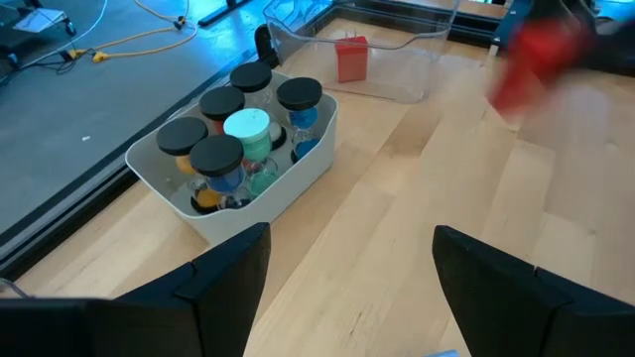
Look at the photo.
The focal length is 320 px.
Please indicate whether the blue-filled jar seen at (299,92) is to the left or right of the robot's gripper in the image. left
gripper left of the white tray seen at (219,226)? no
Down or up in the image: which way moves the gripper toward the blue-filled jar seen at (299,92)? up
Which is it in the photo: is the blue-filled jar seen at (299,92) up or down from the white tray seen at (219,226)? up
